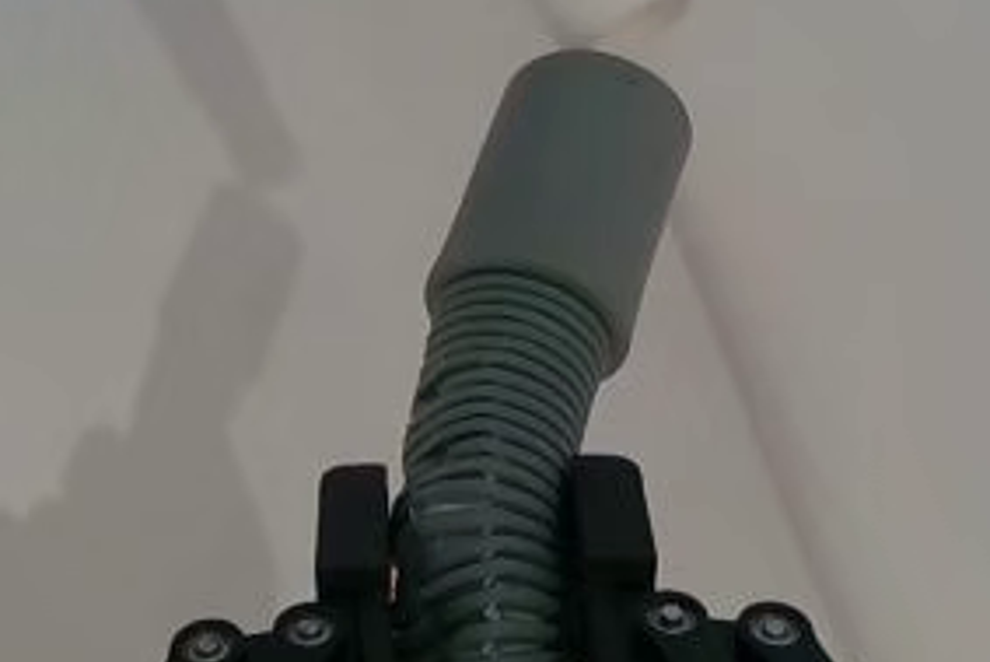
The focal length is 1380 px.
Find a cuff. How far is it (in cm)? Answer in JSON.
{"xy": [568, 173], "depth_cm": 17.9}
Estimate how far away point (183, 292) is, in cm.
30.2
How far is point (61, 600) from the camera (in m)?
0.26
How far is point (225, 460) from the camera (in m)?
0.29
